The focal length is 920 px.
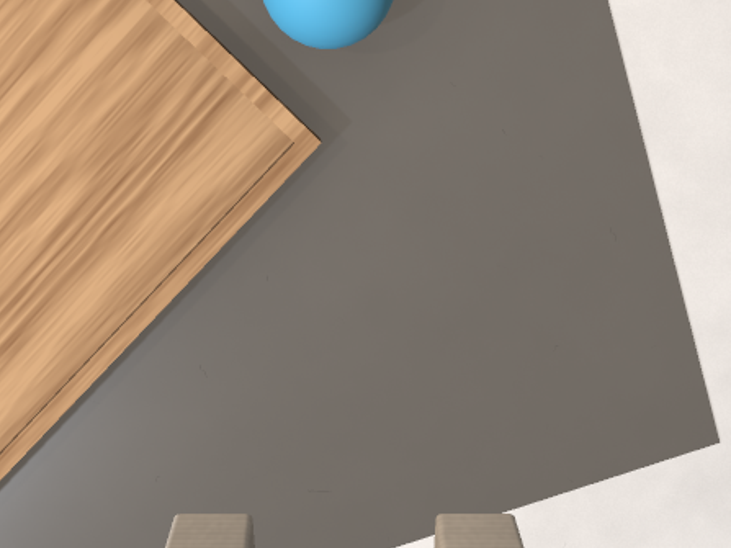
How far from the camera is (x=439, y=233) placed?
1.090 feet

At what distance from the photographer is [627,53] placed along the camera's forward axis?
323mm

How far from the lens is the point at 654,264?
1.117 feet

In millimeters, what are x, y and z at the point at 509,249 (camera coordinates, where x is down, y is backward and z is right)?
(-9, -335, 52)

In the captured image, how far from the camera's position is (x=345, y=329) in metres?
0.338

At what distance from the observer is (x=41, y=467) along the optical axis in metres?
0.342

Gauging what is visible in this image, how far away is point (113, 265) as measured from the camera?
324mm

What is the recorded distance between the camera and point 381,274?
1.096 feet

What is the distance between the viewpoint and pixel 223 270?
33.0 cm

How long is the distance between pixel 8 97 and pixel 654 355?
0.248 meters

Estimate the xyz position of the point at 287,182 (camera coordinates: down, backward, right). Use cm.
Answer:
(-3.2, -32.4, -2.8)

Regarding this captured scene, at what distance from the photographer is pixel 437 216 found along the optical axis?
1.085 feet

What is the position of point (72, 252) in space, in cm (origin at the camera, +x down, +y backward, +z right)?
(-0.7, -32.2, -10.3)
